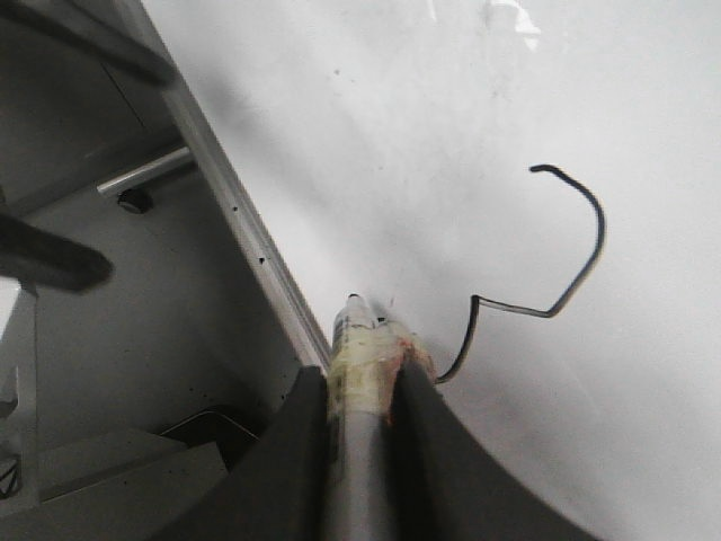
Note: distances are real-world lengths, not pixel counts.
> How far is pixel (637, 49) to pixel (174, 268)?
Roughly 109.6 centimetres.
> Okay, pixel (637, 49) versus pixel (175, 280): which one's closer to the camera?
Pixel (637, 49).
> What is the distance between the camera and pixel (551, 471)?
Roughly 19.0 centimetres.
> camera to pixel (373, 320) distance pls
Roughly 22.3 centimetres.
